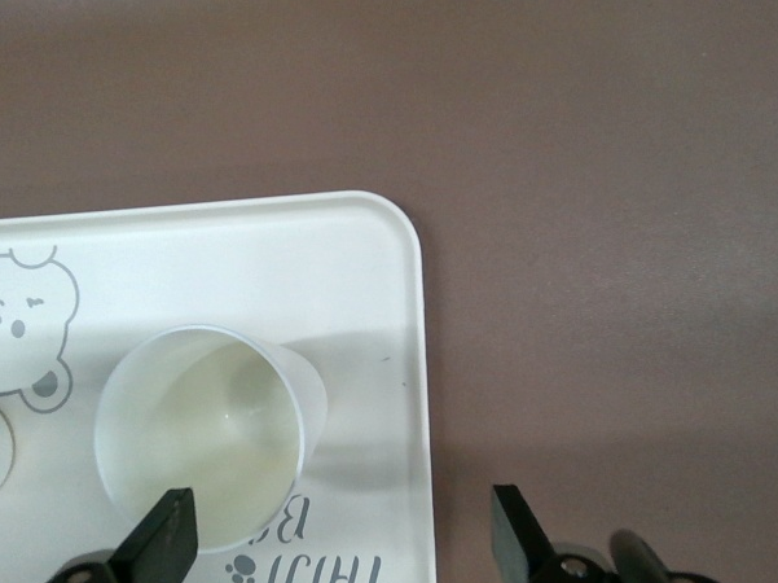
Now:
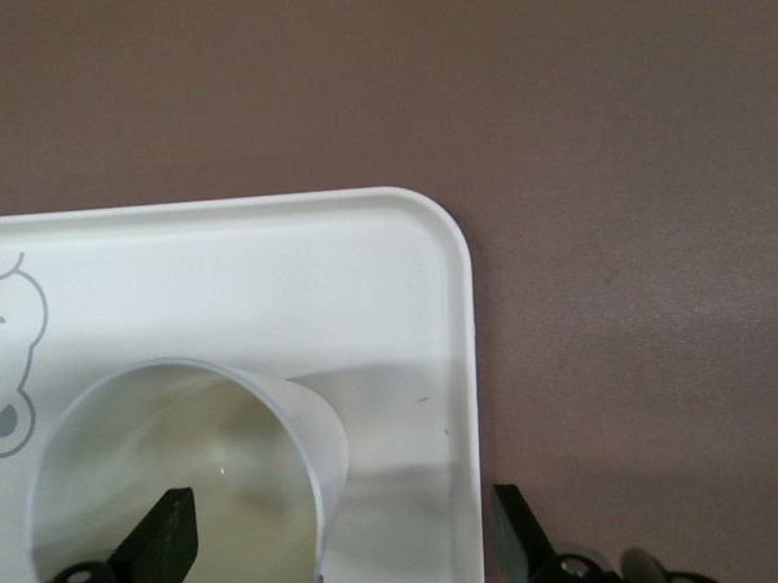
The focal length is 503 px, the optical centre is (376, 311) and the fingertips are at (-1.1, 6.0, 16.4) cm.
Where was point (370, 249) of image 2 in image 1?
[342, 240]
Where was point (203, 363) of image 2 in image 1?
[215, 332]
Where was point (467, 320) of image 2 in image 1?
[418, 296]
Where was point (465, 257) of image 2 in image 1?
[416, 246]
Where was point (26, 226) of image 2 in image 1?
[58, 223]
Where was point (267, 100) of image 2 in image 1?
[258, 116]
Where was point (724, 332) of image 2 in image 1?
[618, 302]
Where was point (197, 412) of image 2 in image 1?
[211, 368]
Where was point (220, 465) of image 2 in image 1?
[230, 410]
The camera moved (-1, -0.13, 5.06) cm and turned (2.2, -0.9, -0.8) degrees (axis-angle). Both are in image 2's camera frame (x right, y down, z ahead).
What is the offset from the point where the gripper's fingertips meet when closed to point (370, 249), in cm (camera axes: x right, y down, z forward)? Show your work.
Same point in image 1: (342, 240)
Lens distortion: small
Without the rotation = (342, 240) rotated by (-2.2, 0.9, 0.8) degrees = (351, 259)
Shift in x = 351 - 370 = -19 px
Pixels from centre = 351 - 376 = -25 px
Depth = (focal length * move right - pixels from centre * move ahead) / shift = (503 * (-1) - (-25) * 5.06) / (-19) = (-503 - (-126.5)) / (-19) = -376.5 / (-19) = 19.8 cm
Right of the camera = (x - centre x) * depth / focal length = (370 - 376) * 19.8 / 503 = -0.2 cm
Down from the camera = (y - centre y) * depth / focal length = (249 - 311) * 19.8 / 503 = -2.4 cm
Offset = (right, down, depth) - fingertips = (-0.2, -2.4, 19.8) - (-1.1, 6.0, 16.4) = (0.9, -8.4, 3.4) cm
Would closing now pinch that exact spot? no
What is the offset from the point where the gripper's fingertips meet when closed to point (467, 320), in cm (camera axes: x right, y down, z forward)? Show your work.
Same point in image 1: (418, 296)
Lens distortion: small
Without the rotation = (418, 296) rotated by (-2.2, 0.9, 0.8) degrees = (426, 316)
Shift in x = 426 - 467 = -41 px
Pixels from centre = 426 - 376 = 50 px
Depth = (focal length * move right - pixels from centre * move ahead) / shift = (503 * (-1) - 50 * 5.06) / (-41) = (-503 - 253) / (-41) = -756 / (-41) = 18.4 cm
Right of the camera = (x - centre x) * depth / focal length = (467 - 376) * 18.4 / 503 = 3.3 cm
Down from the camera = (y - centre y) * depth / focal length = (320 - 311) * 18.4 / 503 = 0.3 cm
Offset = (right, down, depth) - fingertips = (3.3, 0.3, 18.4) - (-1.1, 6.0, 16.4) = (4.4, -5.7, 2.0) cm
Would closing now pinch that exact spot? no
